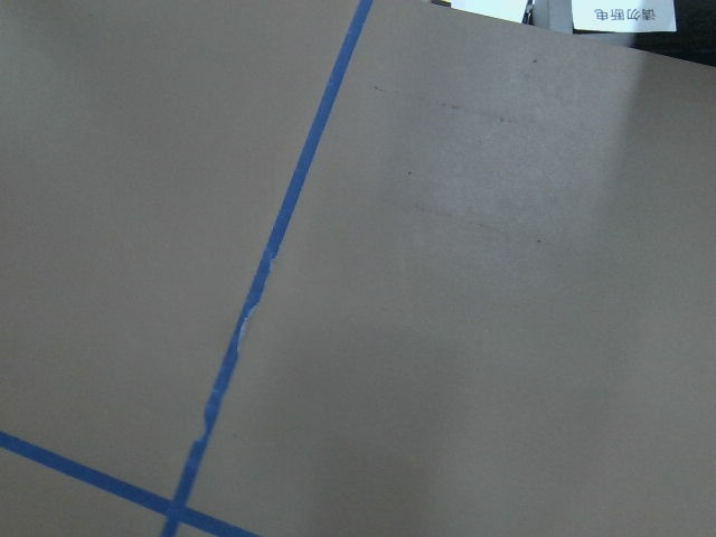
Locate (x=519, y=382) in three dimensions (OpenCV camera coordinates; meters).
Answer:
(0.104, 0.075, 0.336)

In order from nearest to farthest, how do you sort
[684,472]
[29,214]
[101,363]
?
1. [684,472]
2. [101,363]
3. [29,214]

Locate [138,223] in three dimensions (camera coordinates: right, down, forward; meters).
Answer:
(-0.163, -0.032, 0.382)

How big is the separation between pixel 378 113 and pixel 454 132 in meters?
0.058

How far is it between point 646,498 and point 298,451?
21.8 centimetres

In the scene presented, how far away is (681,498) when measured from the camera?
313 mm

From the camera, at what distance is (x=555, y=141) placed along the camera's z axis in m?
0.366

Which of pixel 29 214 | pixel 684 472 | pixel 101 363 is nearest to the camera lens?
pixel 684 472

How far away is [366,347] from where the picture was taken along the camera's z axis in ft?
1.145

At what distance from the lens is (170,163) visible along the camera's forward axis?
0.389 metres

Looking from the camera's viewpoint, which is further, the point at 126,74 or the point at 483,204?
the point at 126,74

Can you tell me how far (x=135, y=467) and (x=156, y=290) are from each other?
120mm

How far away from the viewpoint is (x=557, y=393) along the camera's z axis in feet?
1.090

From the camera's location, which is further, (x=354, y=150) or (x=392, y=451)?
(x=354, y=150)

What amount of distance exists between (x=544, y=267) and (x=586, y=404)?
0.091m

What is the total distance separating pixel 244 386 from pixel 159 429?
6.4cm

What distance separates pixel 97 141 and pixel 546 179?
1.103 feet

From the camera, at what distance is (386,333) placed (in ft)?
1.147

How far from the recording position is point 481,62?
38.3 centimetres

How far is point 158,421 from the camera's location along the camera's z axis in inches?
13.83

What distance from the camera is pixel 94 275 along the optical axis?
377 mm

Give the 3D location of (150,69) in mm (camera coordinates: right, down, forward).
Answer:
(-164, -155, 407)

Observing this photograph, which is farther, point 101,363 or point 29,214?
point 29,214
